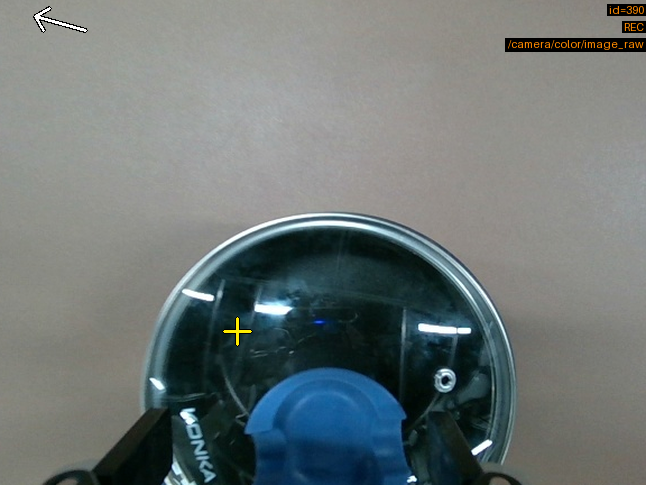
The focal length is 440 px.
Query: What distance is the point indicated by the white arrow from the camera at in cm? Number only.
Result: 27.2
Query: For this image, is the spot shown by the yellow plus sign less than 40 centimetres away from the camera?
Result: Yes
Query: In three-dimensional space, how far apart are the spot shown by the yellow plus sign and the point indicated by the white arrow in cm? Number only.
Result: 24.0
